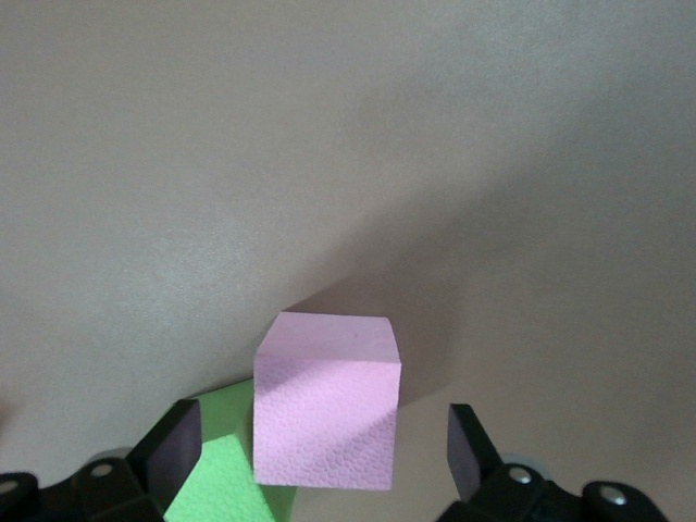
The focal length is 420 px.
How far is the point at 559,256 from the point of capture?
8.79 inches

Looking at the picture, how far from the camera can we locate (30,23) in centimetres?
20.9

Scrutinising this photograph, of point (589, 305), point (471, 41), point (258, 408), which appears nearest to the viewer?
point (258, 408)

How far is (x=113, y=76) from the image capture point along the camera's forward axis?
212mm

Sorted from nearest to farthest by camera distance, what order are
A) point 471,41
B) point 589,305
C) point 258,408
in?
point 258,408, point 471,41, point 589,305

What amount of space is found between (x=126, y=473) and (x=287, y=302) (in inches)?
5.31

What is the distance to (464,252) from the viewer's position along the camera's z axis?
22.4 cm

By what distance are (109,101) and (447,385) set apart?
0.236 m

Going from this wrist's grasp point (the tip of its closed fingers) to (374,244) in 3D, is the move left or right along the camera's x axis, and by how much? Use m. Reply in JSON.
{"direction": "right", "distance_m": 0.023}

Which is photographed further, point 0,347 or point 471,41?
point 0,347

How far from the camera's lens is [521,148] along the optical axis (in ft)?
0.699

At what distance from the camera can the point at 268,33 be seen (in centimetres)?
20.6

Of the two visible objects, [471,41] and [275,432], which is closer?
[275,432]

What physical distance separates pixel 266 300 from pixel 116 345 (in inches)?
3.64

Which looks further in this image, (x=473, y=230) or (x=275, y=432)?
(x=473, y=230)

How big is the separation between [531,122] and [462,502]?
7.31 inches

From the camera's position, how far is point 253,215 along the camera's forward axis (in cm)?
22.4

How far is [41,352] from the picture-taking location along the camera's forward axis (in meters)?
0.243

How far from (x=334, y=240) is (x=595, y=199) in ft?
0.451

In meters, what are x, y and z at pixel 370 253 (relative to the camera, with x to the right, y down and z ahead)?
(0.010, -0.006, 0.226)

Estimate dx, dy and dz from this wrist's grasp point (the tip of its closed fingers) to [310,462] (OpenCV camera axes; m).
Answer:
(-0.007, 0.023, 0.016)

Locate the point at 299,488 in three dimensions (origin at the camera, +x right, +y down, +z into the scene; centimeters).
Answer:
(-3.2, 13.6, 25.6)

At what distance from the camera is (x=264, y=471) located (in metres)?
0.182

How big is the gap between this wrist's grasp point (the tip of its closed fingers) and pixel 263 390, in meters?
0.030

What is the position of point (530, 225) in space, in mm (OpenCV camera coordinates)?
(94, -21, 221)

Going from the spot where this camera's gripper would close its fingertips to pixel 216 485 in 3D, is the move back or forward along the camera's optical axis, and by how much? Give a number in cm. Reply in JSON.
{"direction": "forward", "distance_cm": 2.4}

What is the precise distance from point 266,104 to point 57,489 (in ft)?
0.582
